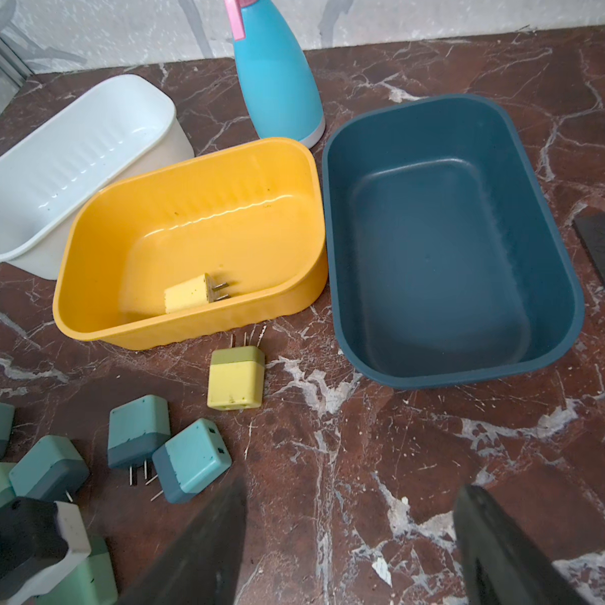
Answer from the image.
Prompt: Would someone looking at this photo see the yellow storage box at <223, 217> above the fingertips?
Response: Yes.

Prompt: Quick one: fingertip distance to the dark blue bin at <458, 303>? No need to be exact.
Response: Estimated at 9 in.

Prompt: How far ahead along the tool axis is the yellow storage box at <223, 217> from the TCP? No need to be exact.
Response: Estimated 13 in.

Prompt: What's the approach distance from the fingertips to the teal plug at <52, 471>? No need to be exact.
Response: 5 in.

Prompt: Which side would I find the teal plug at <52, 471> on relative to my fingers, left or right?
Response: Left, judging by the image.

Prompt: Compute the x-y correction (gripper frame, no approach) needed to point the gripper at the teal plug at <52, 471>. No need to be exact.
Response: Shift 9 in to the left and 6 in down.

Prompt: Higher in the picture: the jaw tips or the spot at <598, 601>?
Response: The jaw tips are higher in the picture.

